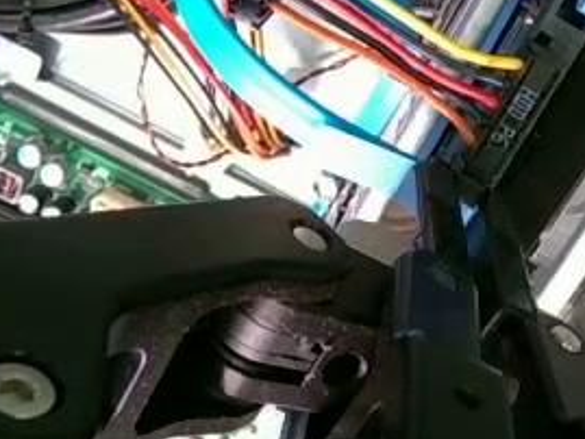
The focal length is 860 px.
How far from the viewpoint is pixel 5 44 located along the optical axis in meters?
0.310

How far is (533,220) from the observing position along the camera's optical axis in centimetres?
15.9

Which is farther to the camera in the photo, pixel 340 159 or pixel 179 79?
pixel 179 79

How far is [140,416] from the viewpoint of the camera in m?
0.105

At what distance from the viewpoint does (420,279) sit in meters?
0.118

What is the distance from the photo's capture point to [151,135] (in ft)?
1.042

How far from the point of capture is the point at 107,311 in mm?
85

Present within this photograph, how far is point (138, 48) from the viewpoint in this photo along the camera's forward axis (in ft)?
1.020

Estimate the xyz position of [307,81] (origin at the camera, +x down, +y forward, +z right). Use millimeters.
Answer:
(-47, 304, 6)

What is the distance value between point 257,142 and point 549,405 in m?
0.159

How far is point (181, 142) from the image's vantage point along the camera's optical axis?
0.316m

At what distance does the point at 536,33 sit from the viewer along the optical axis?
149 millimetres

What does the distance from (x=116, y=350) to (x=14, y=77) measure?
0.252 meters

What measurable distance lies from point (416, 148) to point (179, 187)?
0.171 meters

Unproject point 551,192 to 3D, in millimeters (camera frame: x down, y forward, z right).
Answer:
(-5, 157, 48)

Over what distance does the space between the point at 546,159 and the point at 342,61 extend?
0.489ft

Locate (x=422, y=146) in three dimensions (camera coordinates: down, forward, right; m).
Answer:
(-0.014, 0.161, 0.025)

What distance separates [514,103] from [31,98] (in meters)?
0.219

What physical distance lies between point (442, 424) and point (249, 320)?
0.106 ft
